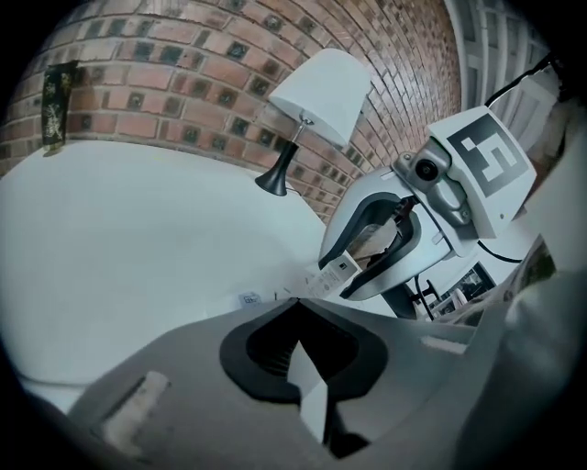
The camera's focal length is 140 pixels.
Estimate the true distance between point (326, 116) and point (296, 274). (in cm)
27 centimeters.

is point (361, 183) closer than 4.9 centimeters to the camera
No.

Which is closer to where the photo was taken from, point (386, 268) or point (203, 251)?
Point (386, 268).

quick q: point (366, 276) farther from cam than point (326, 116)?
No.

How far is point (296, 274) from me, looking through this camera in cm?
18 centimeters.

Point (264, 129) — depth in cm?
35 centimeters.

